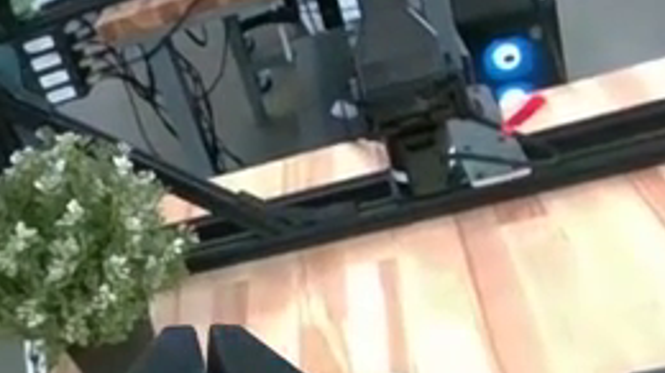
estimated depth of pixel <528, 6>: 82.5 inches.
farther object (pixel <430, 312> | pixel <126, 111>): Pixel <126, 111>.
pixel <510, 141> depth from viewpoint: 31.2 inches.
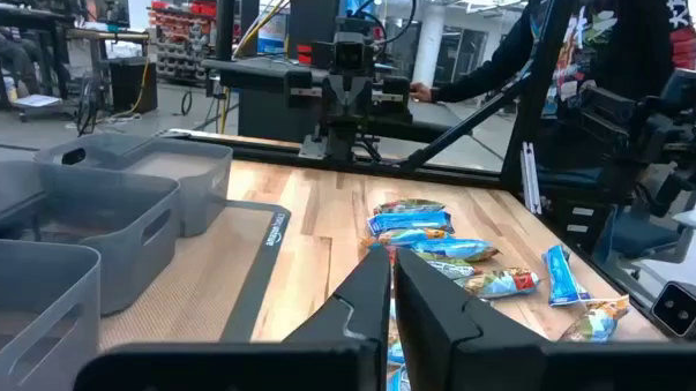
estimated depth of pixel <442, 177>: 30.5 inches.
farther object (pixel <146, 95> | pixel <286, 384>): Pixel <146, 95>.
pixel <480, 249> depth from viewpoint: 19.2 inches.
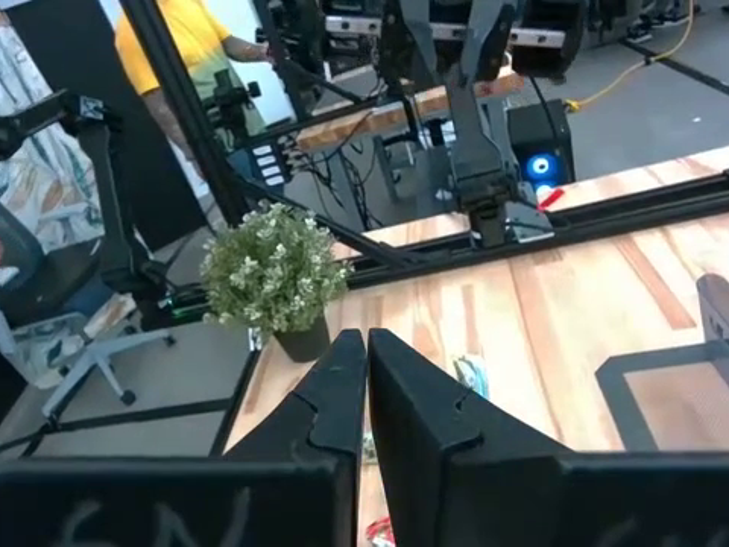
estimated depth of pixel <719, 132>: 105.4 inches.
farther object (pixel <274, 292> | pixel <653, 242>): Pixel <653, 242>.
pixel <691, 233> depth from viewpoint: 26.4 inches.
